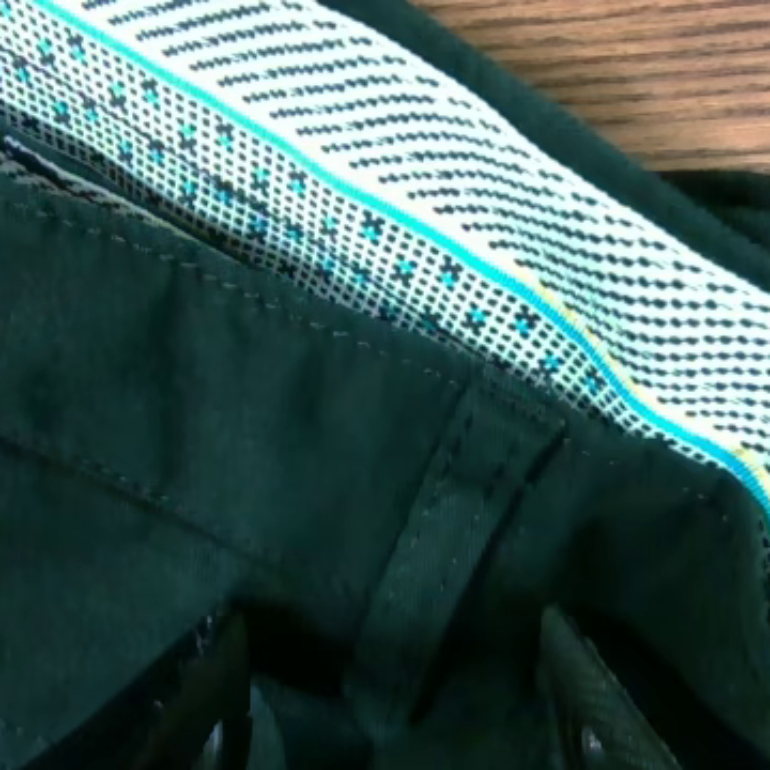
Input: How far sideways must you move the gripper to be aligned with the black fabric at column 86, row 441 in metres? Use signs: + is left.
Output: +0.050
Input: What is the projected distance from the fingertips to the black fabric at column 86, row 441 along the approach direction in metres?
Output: 0.019
